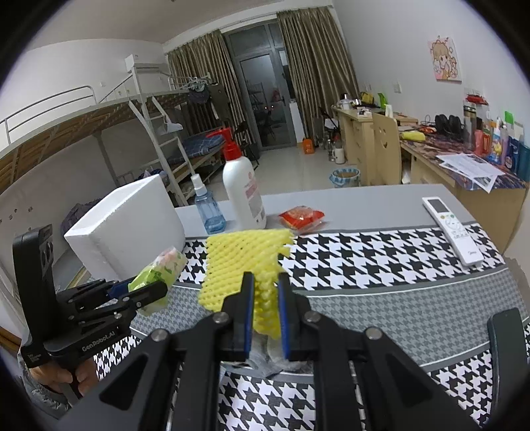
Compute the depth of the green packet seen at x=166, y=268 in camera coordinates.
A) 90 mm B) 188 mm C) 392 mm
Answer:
B
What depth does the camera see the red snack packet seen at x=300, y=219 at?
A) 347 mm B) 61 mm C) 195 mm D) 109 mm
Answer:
A
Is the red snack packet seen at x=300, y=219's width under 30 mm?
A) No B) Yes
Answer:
A
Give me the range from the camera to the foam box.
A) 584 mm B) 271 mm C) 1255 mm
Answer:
B
